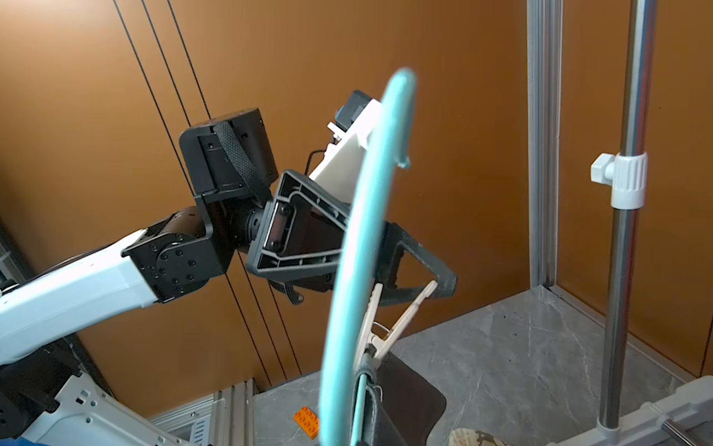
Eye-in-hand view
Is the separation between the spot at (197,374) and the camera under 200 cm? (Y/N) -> Y
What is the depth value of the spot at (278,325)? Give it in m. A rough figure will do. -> 0.79 m.
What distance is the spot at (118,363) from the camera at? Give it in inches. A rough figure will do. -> Approximately 28 in.
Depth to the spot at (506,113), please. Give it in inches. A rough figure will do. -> 30 in, roughly.
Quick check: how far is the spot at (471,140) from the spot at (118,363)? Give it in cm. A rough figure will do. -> Around 83 cm.
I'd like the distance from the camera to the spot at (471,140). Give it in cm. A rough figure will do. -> I'd estimate 76 cm.
